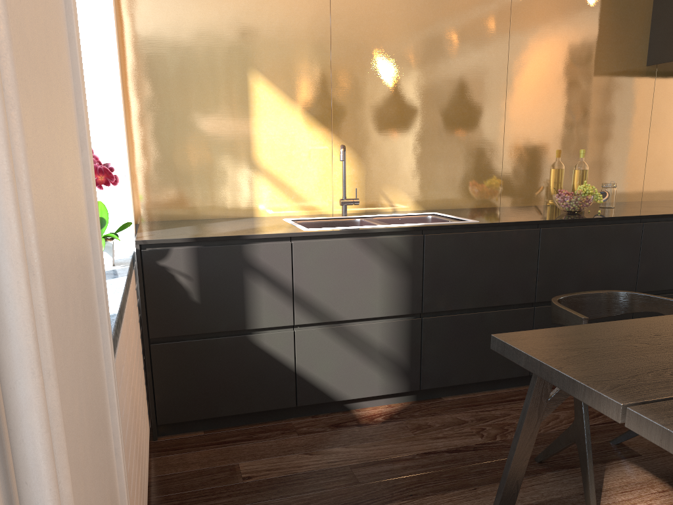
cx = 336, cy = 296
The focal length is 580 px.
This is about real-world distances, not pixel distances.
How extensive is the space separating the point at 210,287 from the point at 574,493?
5.37 ft

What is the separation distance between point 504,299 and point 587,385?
1.56m

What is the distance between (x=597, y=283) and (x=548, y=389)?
4.96ft

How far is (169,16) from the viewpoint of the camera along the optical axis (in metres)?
2.82

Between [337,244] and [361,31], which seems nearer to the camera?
[337,244]

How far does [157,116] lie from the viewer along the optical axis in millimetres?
2909

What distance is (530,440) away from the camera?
1.83 m

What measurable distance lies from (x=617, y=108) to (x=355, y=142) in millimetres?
1748

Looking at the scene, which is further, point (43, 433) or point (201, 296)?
point (201, 296)

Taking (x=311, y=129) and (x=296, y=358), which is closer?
(x=296, y=358)

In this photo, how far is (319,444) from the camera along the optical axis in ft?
8.22

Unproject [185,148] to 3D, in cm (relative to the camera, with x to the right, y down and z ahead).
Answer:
(-78, -76, 298)

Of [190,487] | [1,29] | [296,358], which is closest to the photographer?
[1,29]

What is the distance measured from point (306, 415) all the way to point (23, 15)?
230 cm

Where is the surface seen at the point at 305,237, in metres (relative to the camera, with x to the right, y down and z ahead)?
(-0.14, -0.26, 2.57)

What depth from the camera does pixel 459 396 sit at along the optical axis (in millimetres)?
2982

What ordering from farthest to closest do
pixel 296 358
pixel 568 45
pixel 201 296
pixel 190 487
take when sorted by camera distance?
pixel 568 45 > pixel 296 358 > pixel 201 296 > pixel 190 487

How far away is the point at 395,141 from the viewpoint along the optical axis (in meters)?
3.29

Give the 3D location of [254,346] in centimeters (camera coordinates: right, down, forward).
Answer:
(-36, 22, 259)

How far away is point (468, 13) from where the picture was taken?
325 cm

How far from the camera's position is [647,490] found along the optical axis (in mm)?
2139

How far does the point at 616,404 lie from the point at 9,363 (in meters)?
1.23

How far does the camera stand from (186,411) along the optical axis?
257 centimetres
